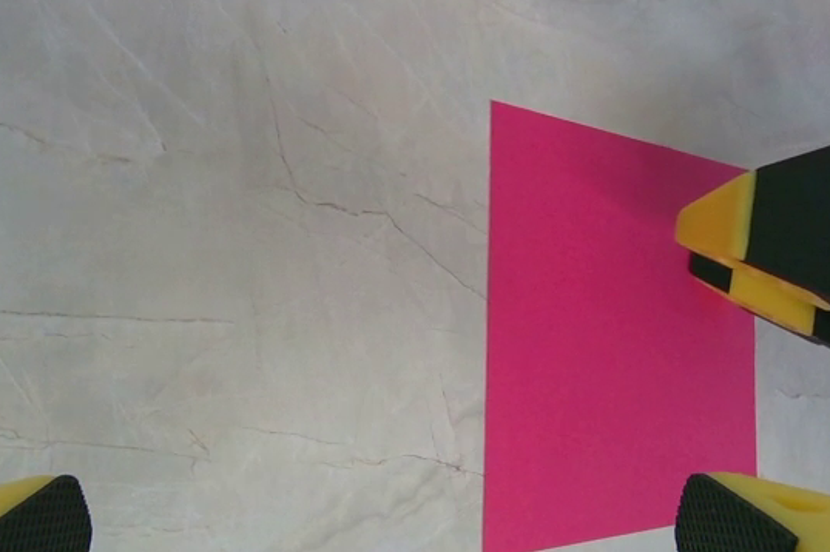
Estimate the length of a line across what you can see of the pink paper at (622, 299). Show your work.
Physical span ≈ 18.7 cm
Edges: (618, 533), (626, 139)
Span in pixels = √((626 - 618)² + (533 - 139)²) = 394 px
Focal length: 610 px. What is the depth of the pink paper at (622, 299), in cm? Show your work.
Depth = focal length · physical span / span in pixels = 610 · 18.7 / 394 = 29.0 cm
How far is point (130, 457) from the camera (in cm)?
18.2
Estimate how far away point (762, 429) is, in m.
0.335
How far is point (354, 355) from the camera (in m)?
0.220
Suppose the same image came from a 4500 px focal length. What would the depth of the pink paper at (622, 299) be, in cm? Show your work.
Depth = focal length · physical span / span in pixels = 4500 · 18.7 / 394 = 213.6 cm
